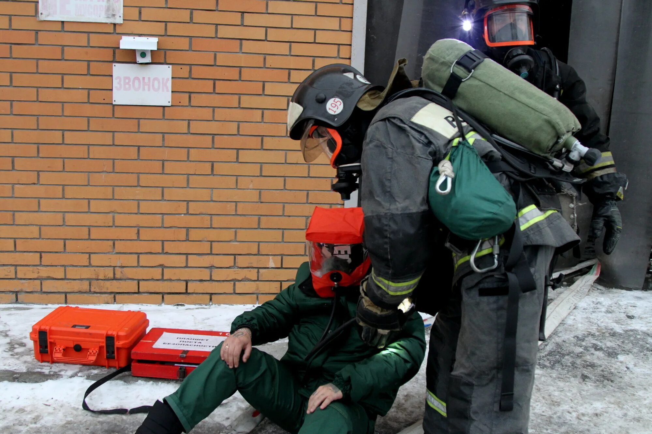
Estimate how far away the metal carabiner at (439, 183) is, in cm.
163.7
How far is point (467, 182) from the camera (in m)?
1.617
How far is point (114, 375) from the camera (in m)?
2.416
